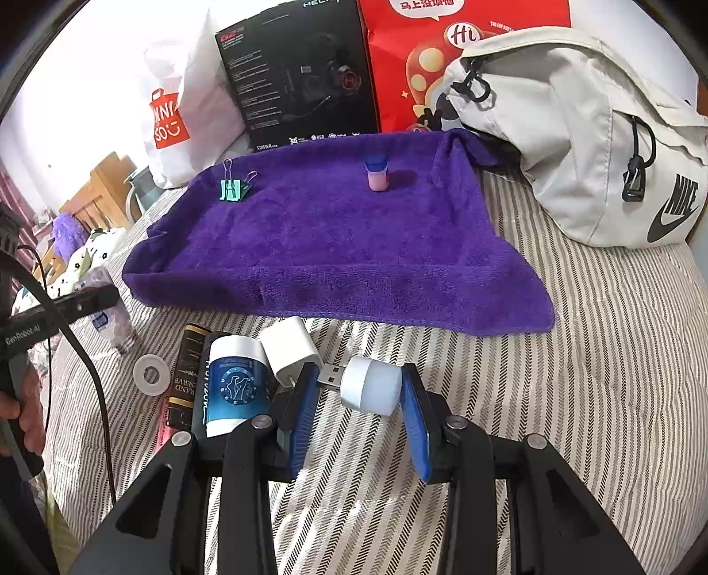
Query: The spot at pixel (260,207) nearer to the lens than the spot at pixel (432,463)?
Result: No
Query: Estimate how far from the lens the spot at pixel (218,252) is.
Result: 9.2 inches
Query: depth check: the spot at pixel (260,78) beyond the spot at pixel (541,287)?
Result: Yes
